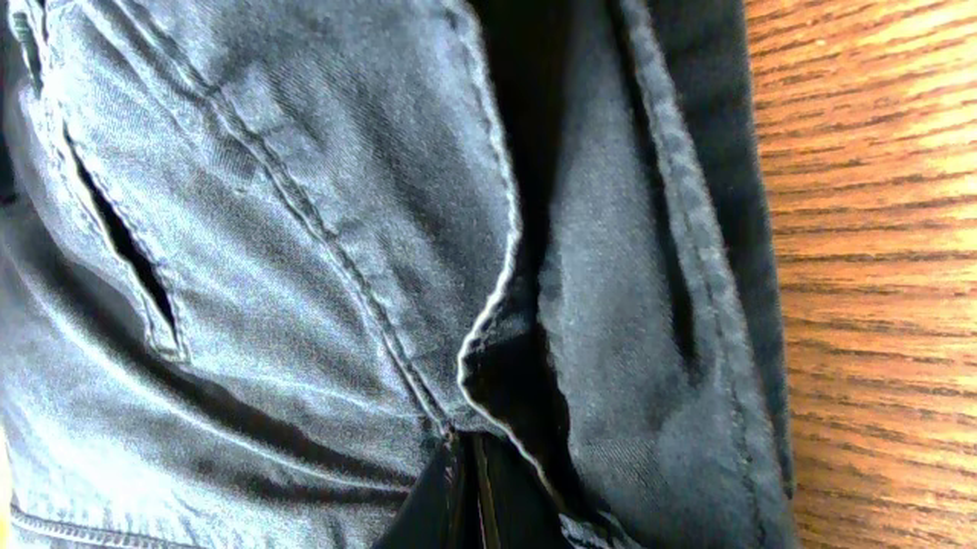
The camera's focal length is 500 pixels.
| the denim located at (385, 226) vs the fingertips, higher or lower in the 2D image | higher |
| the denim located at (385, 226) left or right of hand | left |
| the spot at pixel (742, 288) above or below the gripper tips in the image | above |
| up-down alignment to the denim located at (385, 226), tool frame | up 1.6 inches |
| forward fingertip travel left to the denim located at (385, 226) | 0.6 inches |
